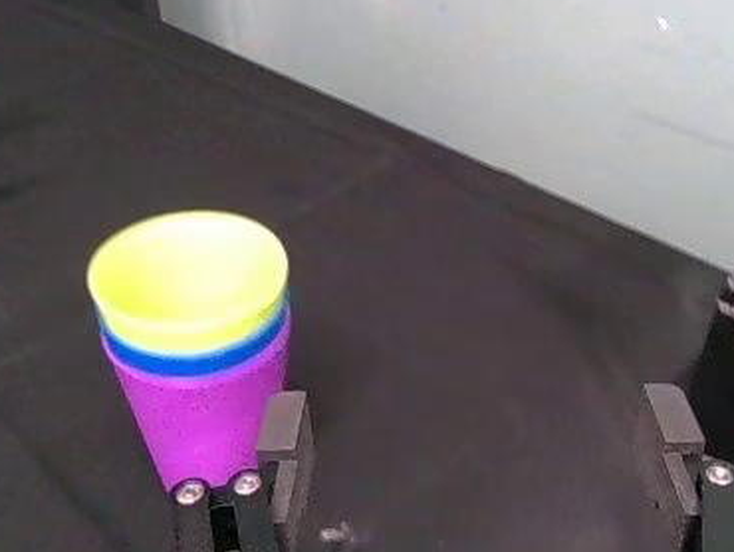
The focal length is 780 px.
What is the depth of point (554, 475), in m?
0.328
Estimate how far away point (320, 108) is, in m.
0.611
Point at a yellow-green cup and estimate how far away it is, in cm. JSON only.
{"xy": [185, 282], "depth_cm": 27.1}
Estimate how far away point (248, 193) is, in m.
0.501
